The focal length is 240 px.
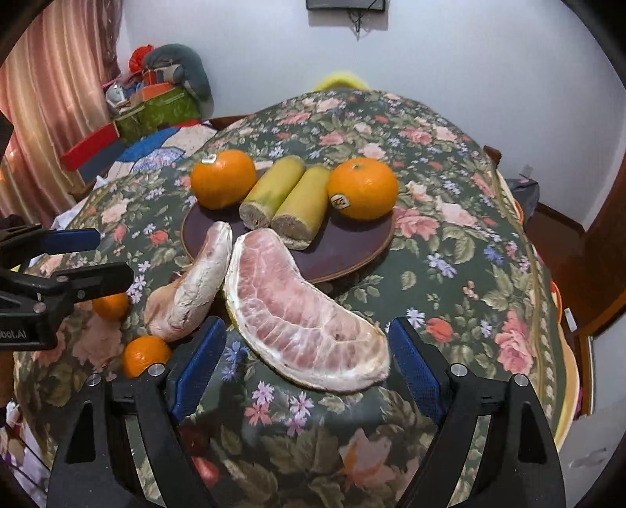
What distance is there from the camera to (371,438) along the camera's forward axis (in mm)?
102

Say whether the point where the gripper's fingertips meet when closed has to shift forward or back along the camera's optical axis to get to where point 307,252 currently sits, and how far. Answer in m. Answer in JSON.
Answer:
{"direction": "forward", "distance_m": 0.059}

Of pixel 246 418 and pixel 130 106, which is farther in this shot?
pixel 130 106

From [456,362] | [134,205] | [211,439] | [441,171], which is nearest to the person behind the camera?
[211,439]

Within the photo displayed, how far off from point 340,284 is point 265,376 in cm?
8.2

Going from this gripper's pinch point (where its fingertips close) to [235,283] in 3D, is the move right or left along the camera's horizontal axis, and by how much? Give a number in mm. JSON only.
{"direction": "left", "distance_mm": 41}

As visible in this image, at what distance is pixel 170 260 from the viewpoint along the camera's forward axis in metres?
0.196

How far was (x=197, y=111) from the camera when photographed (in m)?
1.353

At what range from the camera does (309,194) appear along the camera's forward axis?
0.196 m

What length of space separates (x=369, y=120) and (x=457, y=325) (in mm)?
395

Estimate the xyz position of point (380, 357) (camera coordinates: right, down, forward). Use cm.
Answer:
(3.9, 5.1, 11.4)

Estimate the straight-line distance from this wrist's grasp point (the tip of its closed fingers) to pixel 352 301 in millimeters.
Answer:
44

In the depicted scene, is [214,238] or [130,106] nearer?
[214,238]

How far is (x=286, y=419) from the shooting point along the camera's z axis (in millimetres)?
111

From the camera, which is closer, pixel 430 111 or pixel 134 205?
pixel 134 205

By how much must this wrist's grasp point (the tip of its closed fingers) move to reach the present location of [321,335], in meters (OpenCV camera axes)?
(0.007, 0.003, -0.009)

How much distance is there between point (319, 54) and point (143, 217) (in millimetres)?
1311

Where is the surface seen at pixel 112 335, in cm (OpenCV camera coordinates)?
(-15.7, 6.2, 14.4)

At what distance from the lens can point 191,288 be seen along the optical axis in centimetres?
12.3

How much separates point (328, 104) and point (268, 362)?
0.508m

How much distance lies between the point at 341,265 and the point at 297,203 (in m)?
0.062

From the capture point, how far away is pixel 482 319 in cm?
15.6

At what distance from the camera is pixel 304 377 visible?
113 mm

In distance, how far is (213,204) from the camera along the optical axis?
212mm

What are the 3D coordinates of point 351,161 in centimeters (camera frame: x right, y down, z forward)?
(4.0, -8.5, 19.8)

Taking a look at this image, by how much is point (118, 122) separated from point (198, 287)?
69.23 inches

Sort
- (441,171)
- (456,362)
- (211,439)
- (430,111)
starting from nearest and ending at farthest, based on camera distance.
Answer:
(211,439) → (456,362) → (441,171) → (430,111)
